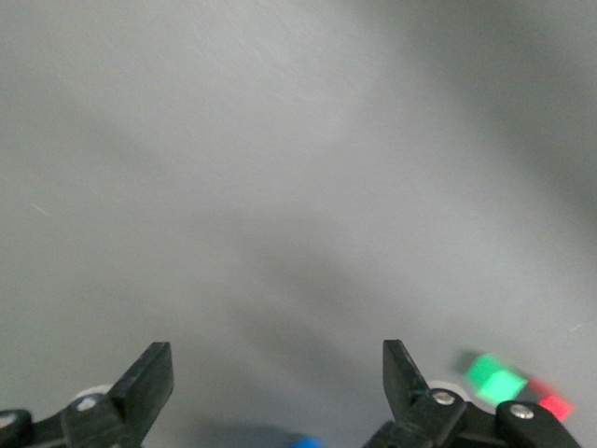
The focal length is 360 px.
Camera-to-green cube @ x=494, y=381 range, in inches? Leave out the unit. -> 16.9
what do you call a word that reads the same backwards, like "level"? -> A palindrome
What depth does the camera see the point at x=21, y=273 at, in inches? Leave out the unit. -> 15.7
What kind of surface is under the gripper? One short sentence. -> It's a plain, smooth grey surface with soft shadows on it.
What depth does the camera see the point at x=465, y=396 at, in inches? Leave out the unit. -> 17.7
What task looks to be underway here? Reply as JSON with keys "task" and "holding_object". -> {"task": "probably picking up or sorting small coloured blocks", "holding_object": false}
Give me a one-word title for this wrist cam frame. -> Gripper
